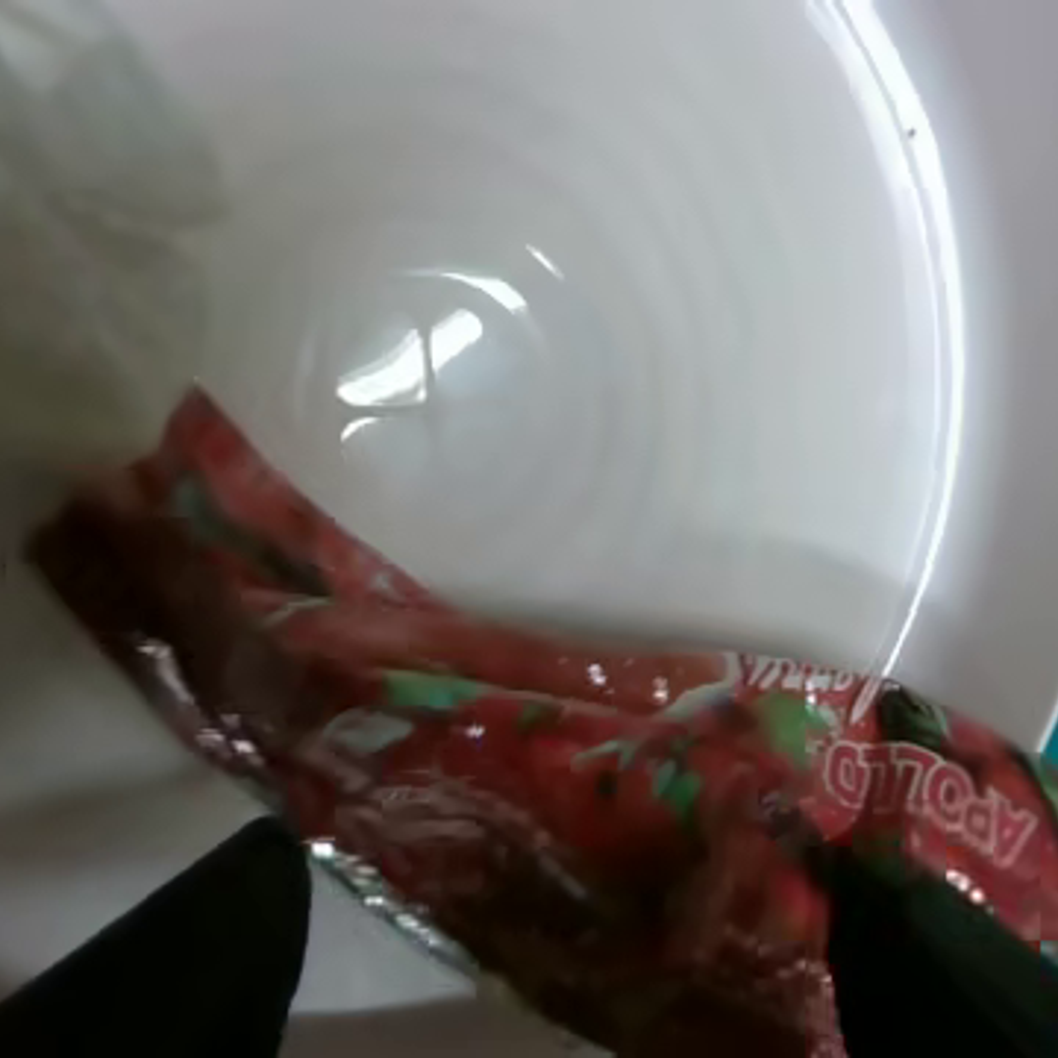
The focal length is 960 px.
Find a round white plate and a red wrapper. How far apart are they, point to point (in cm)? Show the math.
Round white plate: pixel (671, 263), depth: about 12.1 cm
Red wrapper: pixel (574, 789), depth: about 9.5 cm
Offset across the image: about 6.1 cm
Depth offset = 12.1 - 9.5 = 2.6 cm
Straight-line distance = sqrt(offset across the image^2 + depth offset^2) = sqrt(6.1^2 + 2.6^2) = 6.6 cm
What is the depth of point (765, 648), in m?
0.133
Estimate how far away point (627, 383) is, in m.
0.122
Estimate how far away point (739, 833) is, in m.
0.095
